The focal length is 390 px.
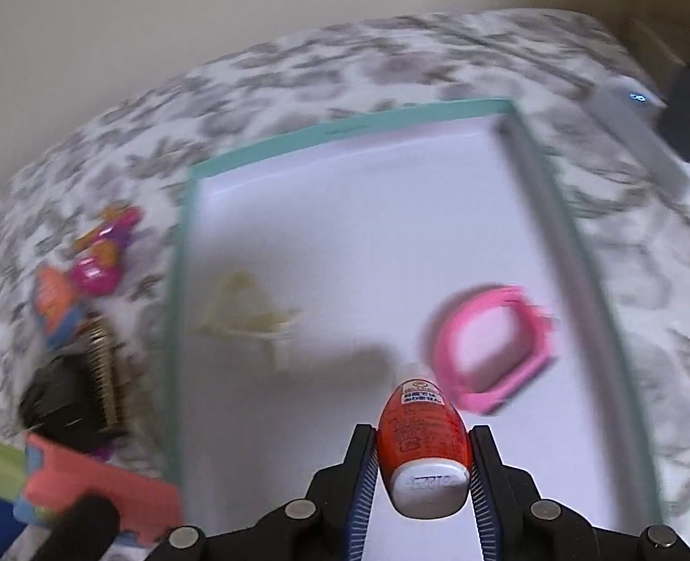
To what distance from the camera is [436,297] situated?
204 mm

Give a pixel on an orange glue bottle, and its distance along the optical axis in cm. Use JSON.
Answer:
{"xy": [424, 448], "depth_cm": 9.3}

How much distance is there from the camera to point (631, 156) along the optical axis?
0.738 feet

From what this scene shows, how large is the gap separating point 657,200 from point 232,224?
0.968 feet

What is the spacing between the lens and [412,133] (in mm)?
257

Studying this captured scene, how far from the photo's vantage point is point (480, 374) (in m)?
0.179

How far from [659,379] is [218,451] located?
0.246 m

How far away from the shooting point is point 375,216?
0.780 ft

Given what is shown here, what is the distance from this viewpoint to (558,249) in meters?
0.200

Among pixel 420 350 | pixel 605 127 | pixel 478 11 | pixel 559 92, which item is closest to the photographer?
pixel 420 350

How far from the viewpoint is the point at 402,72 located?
311mm

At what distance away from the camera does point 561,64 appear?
288 mm

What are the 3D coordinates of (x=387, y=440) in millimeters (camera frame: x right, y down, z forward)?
(11, 45, 103)

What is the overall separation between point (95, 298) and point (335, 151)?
0.220 metres

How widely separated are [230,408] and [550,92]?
0.331 m

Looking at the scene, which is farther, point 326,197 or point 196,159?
point 196,159

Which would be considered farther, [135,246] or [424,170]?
[135,246]

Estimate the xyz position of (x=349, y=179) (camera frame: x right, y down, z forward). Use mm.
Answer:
(1, -67, 257)
